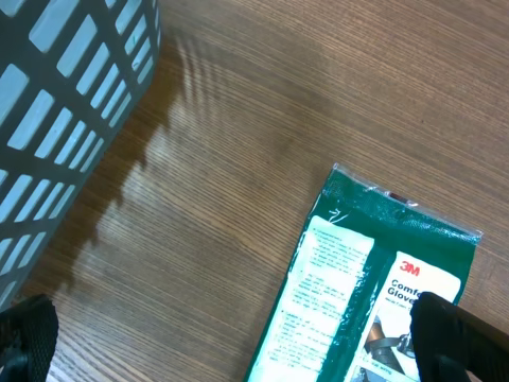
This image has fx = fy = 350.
Operator: If the packet @ (x=382, y=253) were slid left in the camera's view with the gripper held still, would the two get closer?
Robot: Yes.
Operator: Pulling the packet @ (x=382, y=253) to centre it in the picture: is the leading edge its left or right side?
Robot: Left.
